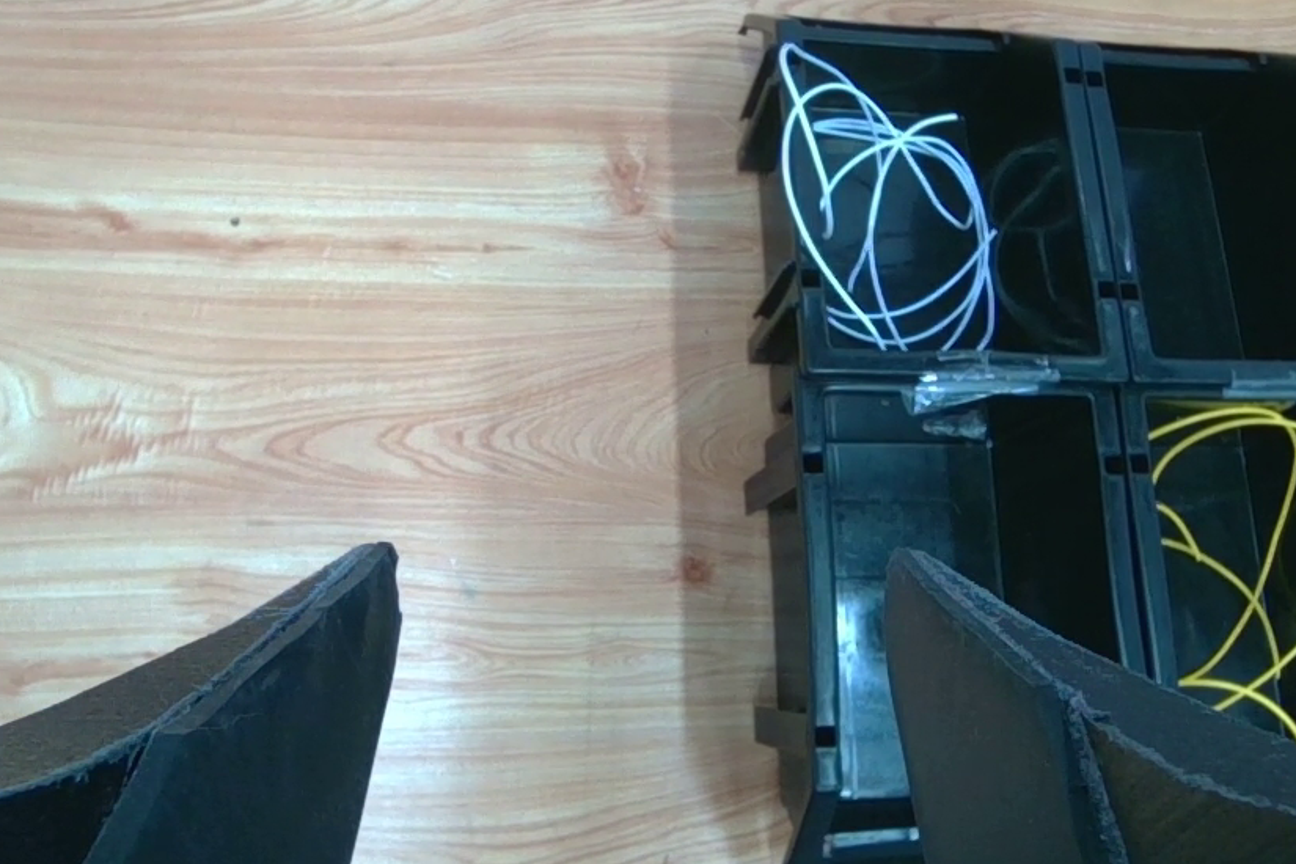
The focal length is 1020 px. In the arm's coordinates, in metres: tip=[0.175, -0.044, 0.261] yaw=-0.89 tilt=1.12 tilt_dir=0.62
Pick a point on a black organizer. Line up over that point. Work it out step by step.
Black organizer: at (970, 457)
Where the gripper would land: (557, 650)
Offset right in the picture ~ 0.172 m
Offset up in the picture ~ 0.082 m
Picture right, in the arm's axes = (cos(yaw), sin(yaw)) = (cos(-0.89), sin(-0.89)) = (0.629, -0.777)
Picture up, in the arm's axes = (-sin(yaw), cos(yaw)) = (0.777, 0.629)
Move = offset right * picture right + offset up * picture up = 0.172 * (0.629, -0.777) + 0.082 * (0.777, 0.629) = (0.172, -0.082) m
Goal = tip + move = (0.175, -0.044) + (0.172, -0.082) = (0.347, -0.126) m
Distance to move = sqrt(0.172**2 + (-0.082)**2) = 0.191 m
Lined up before the move (within 0.02 m)? 0.191 >= 0.02, so no
